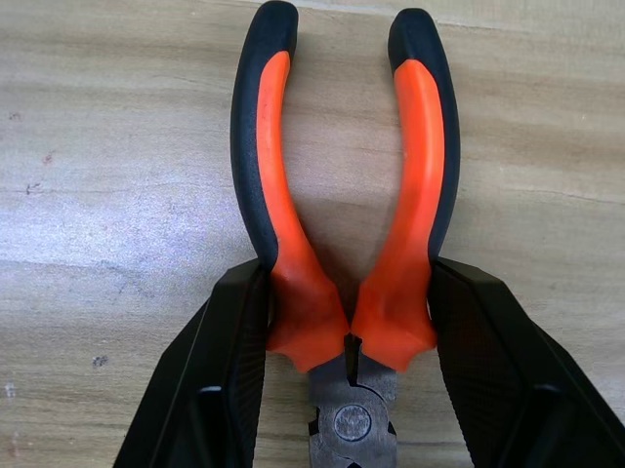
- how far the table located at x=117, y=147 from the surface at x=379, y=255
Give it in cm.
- 7.9cm
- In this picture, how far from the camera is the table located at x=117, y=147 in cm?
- 10.6cm
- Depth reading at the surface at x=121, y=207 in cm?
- 10.4cm
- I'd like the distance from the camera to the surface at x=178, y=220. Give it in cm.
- 10.4cm
